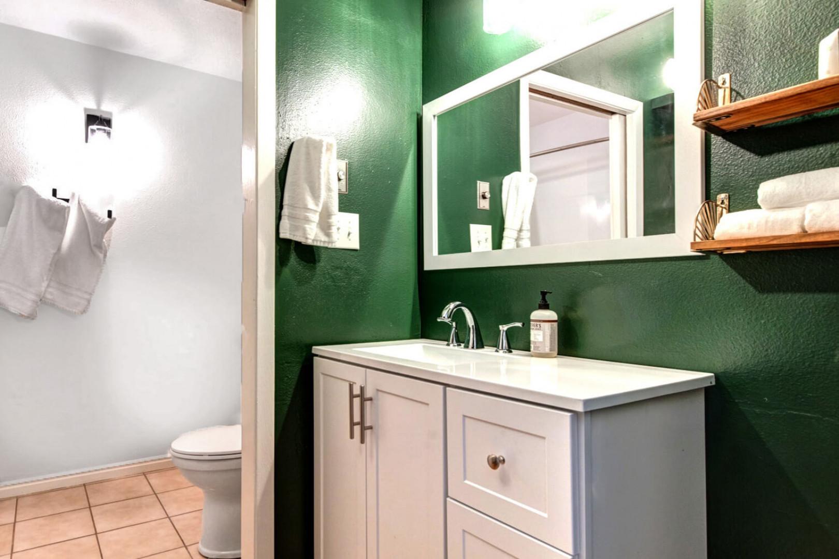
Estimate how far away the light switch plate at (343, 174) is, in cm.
188.9
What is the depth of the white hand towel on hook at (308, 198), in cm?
172.9
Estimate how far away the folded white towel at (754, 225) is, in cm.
100.9
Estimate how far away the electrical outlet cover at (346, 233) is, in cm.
188.9
